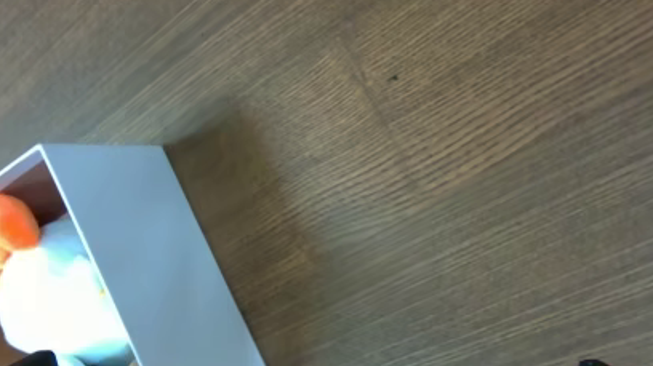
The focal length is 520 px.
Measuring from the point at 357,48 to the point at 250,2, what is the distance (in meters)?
0.072

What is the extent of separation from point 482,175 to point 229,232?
0.151 m

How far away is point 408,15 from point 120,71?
0.189 meters

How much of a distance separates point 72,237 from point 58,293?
3.1cm

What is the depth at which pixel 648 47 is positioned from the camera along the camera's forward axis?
0.237 m

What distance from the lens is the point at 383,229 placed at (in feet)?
0.928

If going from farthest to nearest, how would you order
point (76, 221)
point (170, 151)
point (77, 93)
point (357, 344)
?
1. point (77, 93)
2. point (170, 151)
3. point (357, 344)
4. point (76, 221)

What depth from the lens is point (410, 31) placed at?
0.272m

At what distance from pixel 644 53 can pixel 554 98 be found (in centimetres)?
4.2

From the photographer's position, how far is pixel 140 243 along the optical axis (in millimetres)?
269

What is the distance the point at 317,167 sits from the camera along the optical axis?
0.964 ft

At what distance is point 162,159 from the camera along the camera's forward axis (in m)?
0.322

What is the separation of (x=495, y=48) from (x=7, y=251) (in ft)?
0.920

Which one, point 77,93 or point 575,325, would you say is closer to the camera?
point 575,325

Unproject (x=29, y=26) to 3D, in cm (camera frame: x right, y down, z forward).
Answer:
(-20.8, -11.0, 36.2)

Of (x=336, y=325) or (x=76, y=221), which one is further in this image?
(x=336, y=325)

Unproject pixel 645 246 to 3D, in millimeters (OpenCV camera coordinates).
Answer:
(149, 30, 241)

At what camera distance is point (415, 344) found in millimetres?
280

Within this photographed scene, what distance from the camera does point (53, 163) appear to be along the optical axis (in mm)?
245

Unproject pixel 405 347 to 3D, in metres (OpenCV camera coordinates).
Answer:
(0.043, 0.090, 0.282)

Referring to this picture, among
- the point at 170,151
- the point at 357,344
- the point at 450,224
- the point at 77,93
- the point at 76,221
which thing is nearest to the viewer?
the point at 76,221

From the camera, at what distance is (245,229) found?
0.312m

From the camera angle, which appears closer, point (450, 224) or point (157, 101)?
point (450, 224)
